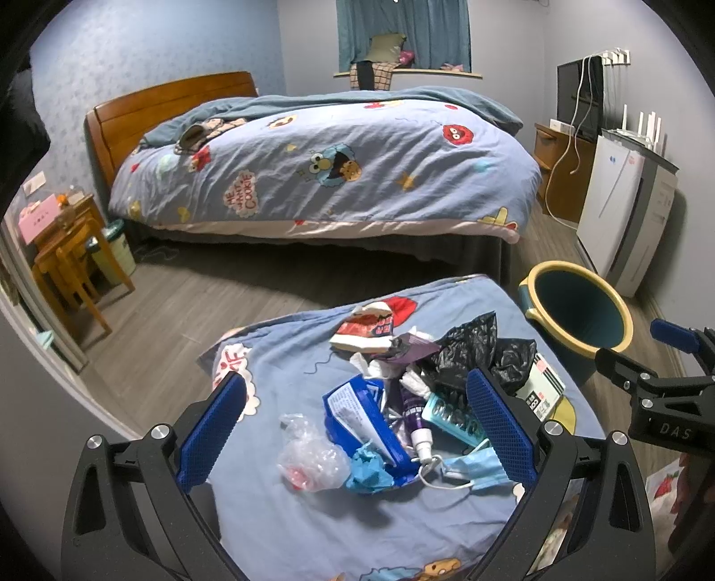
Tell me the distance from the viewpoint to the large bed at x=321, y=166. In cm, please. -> It's roughly 66.6 cm from the lens.
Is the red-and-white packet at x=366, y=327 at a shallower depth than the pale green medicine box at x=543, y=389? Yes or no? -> no
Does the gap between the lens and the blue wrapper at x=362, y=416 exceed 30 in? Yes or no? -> no
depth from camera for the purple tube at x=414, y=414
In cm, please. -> I'd estimate 28.6 cm.
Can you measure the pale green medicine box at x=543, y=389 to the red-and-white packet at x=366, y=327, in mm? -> The distance is about 271 mm.
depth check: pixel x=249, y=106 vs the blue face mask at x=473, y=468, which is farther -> The farther one is pixel x=249, y=106.
